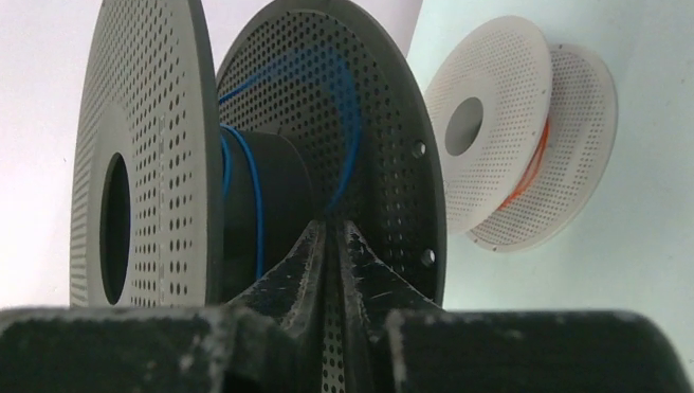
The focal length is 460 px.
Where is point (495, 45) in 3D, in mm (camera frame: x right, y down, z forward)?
(127, -130, 387)

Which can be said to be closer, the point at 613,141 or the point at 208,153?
the point at 208,153

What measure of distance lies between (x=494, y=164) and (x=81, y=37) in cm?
61.3

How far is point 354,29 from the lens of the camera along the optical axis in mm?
155

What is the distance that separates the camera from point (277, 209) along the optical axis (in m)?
0.165

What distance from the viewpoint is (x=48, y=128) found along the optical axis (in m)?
0.636

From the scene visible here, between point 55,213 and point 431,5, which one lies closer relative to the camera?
point 55,213

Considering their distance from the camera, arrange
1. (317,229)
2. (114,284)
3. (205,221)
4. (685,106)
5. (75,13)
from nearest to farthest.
1. (205,221)
2. (317,229)
3. (114,284)
4. (685,106)
5. (75,13)

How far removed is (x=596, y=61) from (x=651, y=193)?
127 mm

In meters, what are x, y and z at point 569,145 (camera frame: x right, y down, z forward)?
(0.179, -0.041, 0.369)

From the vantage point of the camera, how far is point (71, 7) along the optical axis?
24.83 inches

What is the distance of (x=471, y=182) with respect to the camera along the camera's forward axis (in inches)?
14.45

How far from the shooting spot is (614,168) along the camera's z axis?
12.86 inches

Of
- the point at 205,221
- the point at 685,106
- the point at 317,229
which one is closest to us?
the point at 205,221

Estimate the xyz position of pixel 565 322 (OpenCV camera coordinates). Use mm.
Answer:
(17, 10, 35)

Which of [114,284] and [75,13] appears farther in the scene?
[75,13]

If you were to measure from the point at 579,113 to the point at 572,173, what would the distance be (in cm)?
5.1

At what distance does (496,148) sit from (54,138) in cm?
61.4

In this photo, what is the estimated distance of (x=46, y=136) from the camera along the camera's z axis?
63.5 cm

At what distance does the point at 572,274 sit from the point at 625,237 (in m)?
0.047

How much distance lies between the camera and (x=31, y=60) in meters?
0.620

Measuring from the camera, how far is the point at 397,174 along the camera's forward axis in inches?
5.58

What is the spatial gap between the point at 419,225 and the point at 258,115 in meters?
0.101
